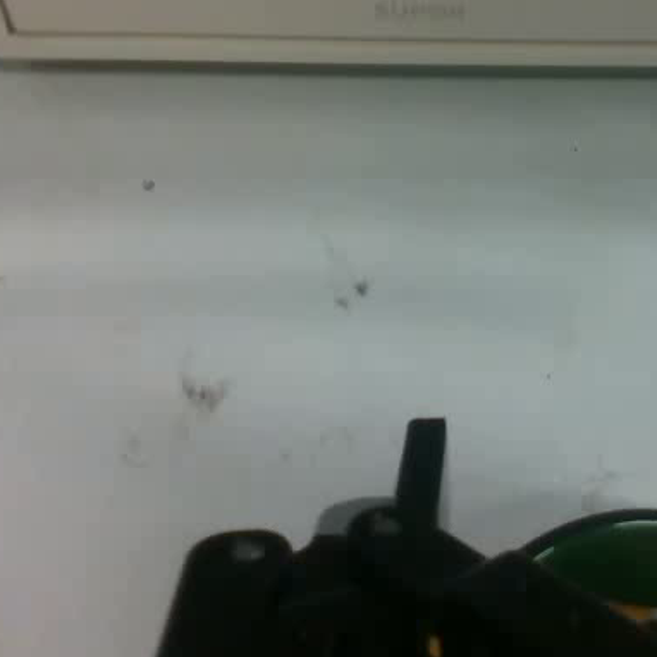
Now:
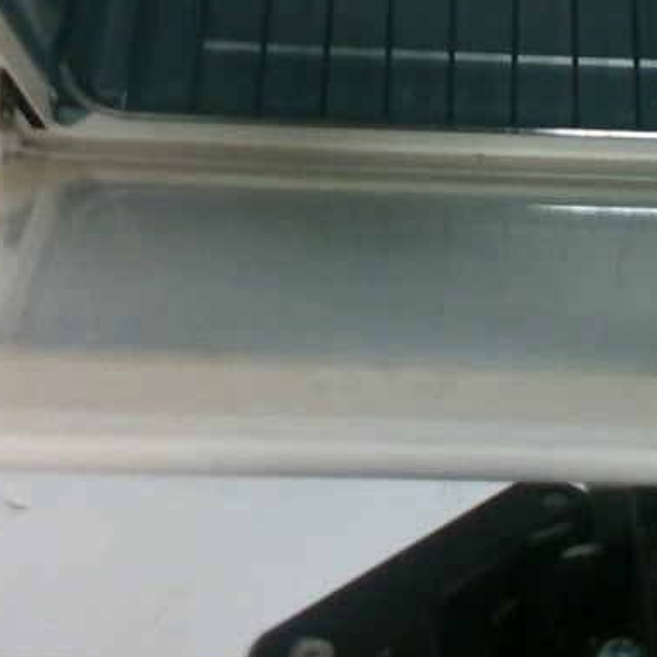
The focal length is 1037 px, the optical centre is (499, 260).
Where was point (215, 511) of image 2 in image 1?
[149, 268]
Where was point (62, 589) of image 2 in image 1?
[25, 320]
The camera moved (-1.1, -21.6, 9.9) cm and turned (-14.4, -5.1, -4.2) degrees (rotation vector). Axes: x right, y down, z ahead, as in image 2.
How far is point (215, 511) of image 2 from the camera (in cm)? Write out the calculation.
In image 1: (149, 268)
Lens distortion: small
Without the rotation = (149, 268) rotated by (14.4, 5.1, 4.2) degrees = (250, -17)
Disparity in y = -17 - 511 = -528 px
Pixels from centre = -17 - 260 = -277 px
Depth = (focal length * move down - pixels from centre * move ahead) / disparity = (1037 * (-21.6) - (-277) * 9.9) / (-528) = (-22399.2 - (-2742.3)) / (-528) = -19656.9 / (-528) = 37.2 cm
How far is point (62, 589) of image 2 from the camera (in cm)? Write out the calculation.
In image 1: (25, 320)
Lens distortion: small
Without the rotation = (25, 320) rotated by (14.4, 5.1, 4.2) degrees = (131, 28)
Disparity in y = 28 - 589 = -561 px
Pixels from centre = 28 - 260 = -232 px
Depth = (focal length * move down - pixels from centre * move ahead) / disparity = (1037 * (-21.6) - (-232) * 9.9) / (-561) = (-22399.2 - (-2296.8)) / (-561) = -20102.4 / (-561) = 35.8 cm
